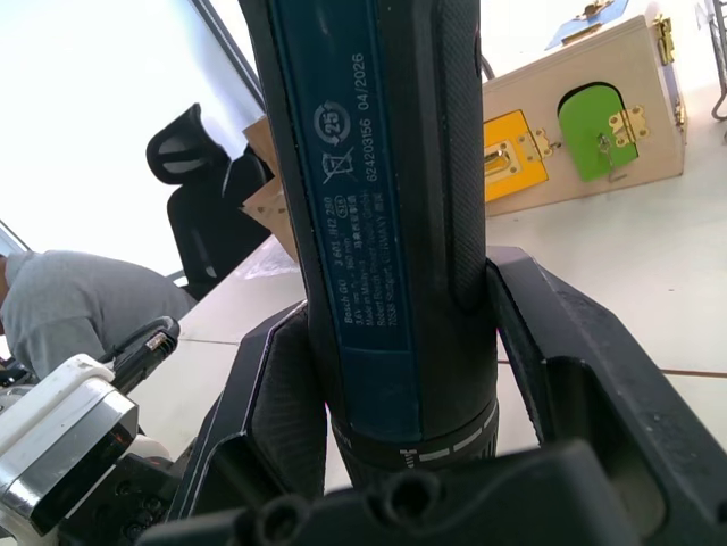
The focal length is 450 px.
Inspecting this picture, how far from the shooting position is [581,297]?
65 millimetres

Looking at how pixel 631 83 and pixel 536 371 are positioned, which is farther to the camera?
pixel 631 83

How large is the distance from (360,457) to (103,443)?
9.3cm

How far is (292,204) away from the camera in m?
0.068

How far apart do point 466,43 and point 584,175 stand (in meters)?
0.304

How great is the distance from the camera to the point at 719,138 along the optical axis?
324 mm

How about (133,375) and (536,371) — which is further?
(133,375)

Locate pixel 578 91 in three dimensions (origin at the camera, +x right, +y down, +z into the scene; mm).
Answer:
(145, -121, 297)

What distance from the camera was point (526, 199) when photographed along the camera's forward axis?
36.5 centimetres

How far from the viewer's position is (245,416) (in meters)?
0.062

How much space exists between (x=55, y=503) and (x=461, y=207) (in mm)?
140

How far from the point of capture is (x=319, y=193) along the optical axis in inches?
2.56

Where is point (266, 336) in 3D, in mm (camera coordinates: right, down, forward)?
(-17, 11, 76)

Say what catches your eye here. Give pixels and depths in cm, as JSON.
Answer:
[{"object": "seated person", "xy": [68, 320], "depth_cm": 89.4}]

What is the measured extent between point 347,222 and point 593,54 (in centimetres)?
29.7

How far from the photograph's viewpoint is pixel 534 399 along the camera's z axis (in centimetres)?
6.1

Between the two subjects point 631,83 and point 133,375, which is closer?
point 133,375

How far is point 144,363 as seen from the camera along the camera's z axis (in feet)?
0.538
